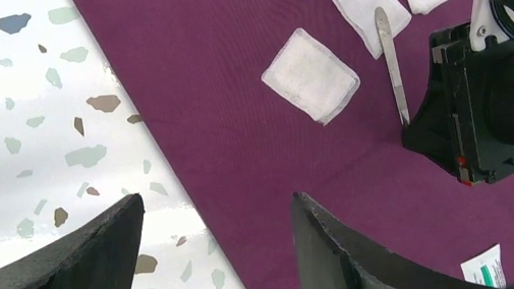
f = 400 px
Input: If the gripper was sweeping leftward in the camera view to line up with the thin metal instrument and stopped now, which describes its error, overshot or stopped short?
Output: overshot
Input: Which border of the frame, right or left, lies nearest the thin metal instrument?
Output: right
